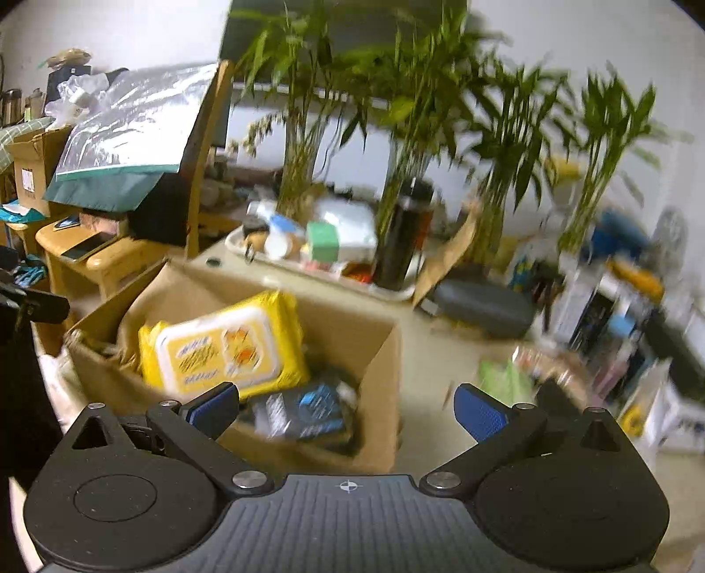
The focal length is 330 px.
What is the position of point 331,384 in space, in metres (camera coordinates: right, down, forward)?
(-0.014, 0.061, 0.255)

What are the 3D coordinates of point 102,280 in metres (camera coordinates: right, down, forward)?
(-0.578, -0.063, 0.616)

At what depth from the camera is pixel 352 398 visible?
0.301 metres

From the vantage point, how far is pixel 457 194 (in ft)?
3.816

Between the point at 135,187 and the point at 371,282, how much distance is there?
0.617 m

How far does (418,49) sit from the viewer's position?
531 millimetres

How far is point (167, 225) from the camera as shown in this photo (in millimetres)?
770

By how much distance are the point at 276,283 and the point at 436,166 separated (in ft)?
2.772

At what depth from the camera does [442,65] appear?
0.519 metres

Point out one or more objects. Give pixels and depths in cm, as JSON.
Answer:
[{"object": "green packet", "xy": [502, 375], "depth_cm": 48.4}]

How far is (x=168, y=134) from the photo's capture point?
674 mm

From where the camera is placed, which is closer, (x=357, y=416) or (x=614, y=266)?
(x=357, y=416)

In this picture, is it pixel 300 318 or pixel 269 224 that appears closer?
pixel 300 318

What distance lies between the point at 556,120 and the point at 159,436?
0.864m

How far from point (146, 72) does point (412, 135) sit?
2.998ft

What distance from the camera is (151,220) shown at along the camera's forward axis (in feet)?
2.359

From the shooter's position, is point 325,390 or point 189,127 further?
point 189,127

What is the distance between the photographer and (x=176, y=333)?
23.7 centimetres
